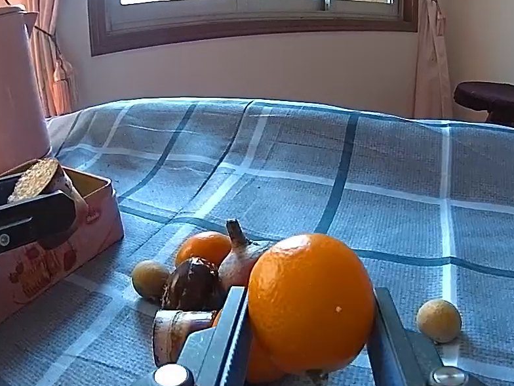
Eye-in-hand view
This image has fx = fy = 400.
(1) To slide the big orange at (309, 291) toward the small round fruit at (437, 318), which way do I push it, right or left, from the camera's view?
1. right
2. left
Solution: 1. right
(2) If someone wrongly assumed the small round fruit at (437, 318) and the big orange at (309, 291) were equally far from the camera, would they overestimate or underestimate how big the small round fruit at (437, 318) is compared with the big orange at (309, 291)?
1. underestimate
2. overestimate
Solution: 1. underestimate
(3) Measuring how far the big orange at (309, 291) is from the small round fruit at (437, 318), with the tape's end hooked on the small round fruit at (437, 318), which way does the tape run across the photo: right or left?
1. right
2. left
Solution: 2. left
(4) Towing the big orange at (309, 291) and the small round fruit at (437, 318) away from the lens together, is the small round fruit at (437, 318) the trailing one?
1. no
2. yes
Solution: 1. no
